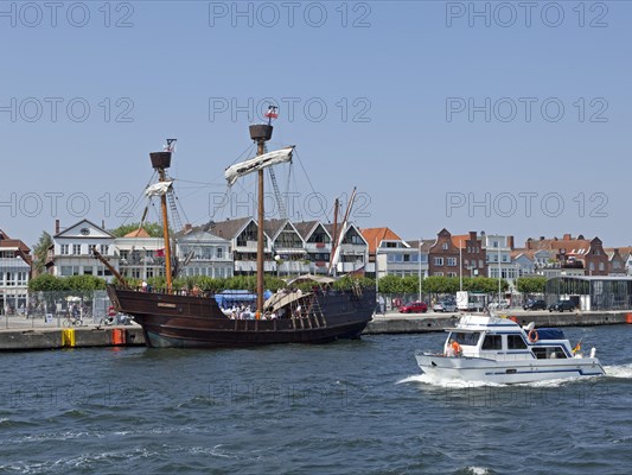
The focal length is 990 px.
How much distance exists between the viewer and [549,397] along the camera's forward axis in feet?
133

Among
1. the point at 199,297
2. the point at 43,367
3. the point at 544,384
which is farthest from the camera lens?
the point at 199,297

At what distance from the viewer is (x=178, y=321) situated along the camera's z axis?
213ft

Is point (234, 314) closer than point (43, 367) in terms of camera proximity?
No

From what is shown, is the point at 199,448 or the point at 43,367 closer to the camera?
the point at 199,448

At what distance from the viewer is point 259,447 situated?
30.8 metres

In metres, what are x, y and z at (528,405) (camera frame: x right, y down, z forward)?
(8.34, 6.59, 38.71)

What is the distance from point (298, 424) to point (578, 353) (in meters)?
17.8

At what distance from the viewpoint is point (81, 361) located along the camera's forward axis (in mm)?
56529

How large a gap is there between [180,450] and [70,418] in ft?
25.3

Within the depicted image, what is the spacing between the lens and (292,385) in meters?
44.7

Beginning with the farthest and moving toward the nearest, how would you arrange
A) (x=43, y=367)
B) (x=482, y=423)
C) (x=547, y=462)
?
(x=43, y=367) > (x=482, y=423) > (x=547, y=462)

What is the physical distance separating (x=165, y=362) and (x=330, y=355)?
10.0 meters

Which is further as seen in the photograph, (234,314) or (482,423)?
(234,314)

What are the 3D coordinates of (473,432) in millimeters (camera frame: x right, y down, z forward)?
(5330, 6593, 33328)

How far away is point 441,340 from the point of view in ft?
243

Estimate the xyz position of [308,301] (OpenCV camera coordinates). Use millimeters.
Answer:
(-507, 4523, 70382)

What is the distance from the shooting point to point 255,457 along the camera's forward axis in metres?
29.3

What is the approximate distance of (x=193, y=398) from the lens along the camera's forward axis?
4036cm

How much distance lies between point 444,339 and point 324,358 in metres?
20.3

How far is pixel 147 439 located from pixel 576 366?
22.2m

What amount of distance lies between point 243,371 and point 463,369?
1262 cm

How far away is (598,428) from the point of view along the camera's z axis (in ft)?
112
